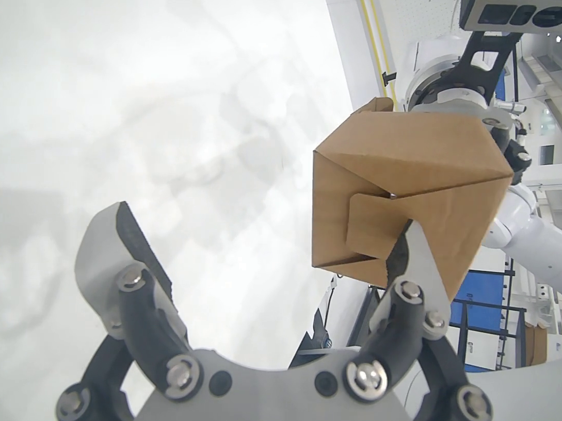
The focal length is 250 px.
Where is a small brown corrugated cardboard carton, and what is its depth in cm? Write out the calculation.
Pixel: (386, 168)
Edges: (313, 178), (494, 215)
Size in the image = sqrt((494 - 313)^2 + (215 - 178)^2) = 185 px
Physical size ≈ 8.0 cm
Distance from the camera = focal length * physical size / size in the image = 250 * 8.0 / 185 = 10.8 cm
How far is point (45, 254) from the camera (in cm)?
18.0
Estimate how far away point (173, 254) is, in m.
0.265
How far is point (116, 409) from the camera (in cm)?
6.6
